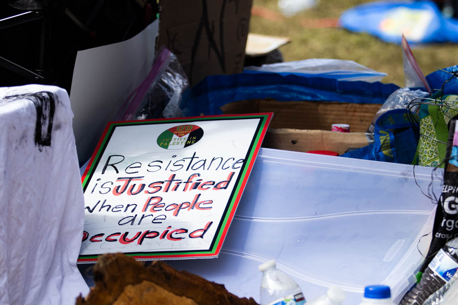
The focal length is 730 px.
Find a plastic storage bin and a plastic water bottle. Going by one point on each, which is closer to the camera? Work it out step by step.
Plastic storage bin: at (325, 226), depth ≈ 170.7 cm
Plastic water bottle: at (329, 297), depth ≈ 138.1 cm
Compare the depths: 138.1 < 170.7
Answer: plastic water bottle
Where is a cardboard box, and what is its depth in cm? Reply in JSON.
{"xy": [310, 122], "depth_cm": 225.3}
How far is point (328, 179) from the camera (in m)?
1.747
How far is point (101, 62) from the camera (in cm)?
201.6
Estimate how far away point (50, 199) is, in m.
1.583
